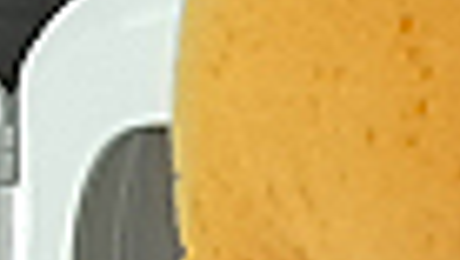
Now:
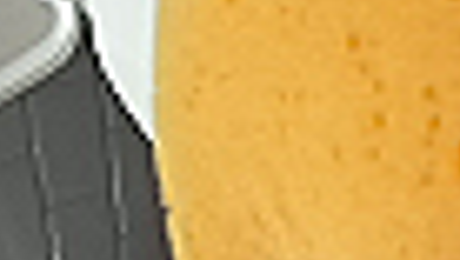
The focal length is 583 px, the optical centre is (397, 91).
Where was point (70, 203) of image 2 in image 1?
out of view
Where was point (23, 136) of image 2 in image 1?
out of view
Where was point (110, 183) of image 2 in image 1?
out of view
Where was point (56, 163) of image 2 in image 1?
out of view
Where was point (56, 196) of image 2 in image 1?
out of view
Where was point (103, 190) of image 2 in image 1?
out of view
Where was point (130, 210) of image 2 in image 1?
out of view
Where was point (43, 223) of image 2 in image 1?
out of view
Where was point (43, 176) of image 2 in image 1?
out of view
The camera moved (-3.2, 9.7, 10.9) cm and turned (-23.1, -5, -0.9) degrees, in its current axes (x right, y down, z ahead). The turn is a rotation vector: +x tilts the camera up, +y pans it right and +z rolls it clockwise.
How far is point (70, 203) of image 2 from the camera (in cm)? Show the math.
Same point in image 1: out of view, so can't triangulate
Estimated depth ~ 71.8 cm
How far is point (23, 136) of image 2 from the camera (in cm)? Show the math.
Same point in image 1: out of view, so can't triangulate
Estimated depth ~ 65.2 cm
